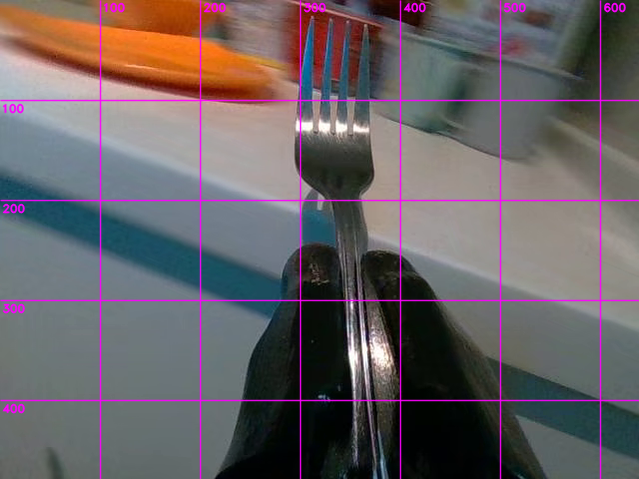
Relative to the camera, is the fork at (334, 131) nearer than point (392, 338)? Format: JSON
{"result": false}

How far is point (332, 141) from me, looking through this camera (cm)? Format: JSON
{"result_cm": 13.5}

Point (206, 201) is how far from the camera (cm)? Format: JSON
{"result_cm": 14.9}

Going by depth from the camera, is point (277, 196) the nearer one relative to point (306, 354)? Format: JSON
{"result": false}

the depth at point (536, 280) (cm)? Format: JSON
{"result_cm": 14.4}

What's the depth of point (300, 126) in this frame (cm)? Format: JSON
{"result_cm": 13.8}

